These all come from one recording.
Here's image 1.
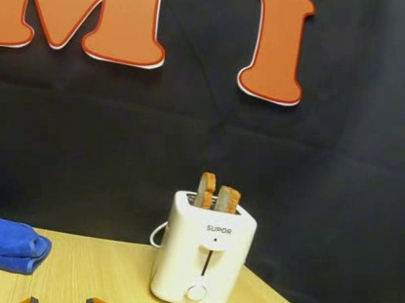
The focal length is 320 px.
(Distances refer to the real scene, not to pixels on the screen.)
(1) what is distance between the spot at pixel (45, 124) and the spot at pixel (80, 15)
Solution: approx. 24.9 cm
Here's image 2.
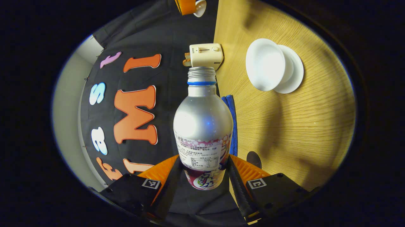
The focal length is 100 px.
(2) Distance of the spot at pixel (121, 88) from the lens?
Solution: approx. 47.5 cm
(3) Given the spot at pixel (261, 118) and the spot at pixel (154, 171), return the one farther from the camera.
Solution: the spot at pixel (261, 118)
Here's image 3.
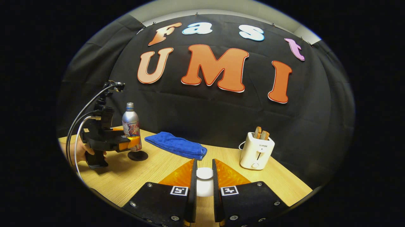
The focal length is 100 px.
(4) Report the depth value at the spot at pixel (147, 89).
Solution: approx. 61.3 cm
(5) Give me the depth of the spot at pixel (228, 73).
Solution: approx. 50.6 cm
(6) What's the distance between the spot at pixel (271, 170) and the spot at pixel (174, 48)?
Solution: approx. 99.5 cm
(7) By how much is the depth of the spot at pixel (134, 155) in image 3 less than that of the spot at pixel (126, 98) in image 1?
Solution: 21.0 cm
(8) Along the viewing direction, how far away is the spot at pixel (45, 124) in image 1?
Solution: approx. 52.4 cm
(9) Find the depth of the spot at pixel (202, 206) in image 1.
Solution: approx. 49.5 cm
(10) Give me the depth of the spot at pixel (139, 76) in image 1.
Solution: approx. 55.3 cm
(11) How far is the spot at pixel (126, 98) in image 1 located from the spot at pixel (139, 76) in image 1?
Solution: approx. 5.3 cm
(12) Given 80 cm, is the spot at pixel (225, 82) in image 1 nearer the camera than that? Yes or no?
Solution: yes
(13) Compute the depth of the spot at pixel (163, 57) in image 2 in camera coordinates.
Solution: approx. 47.6 cm
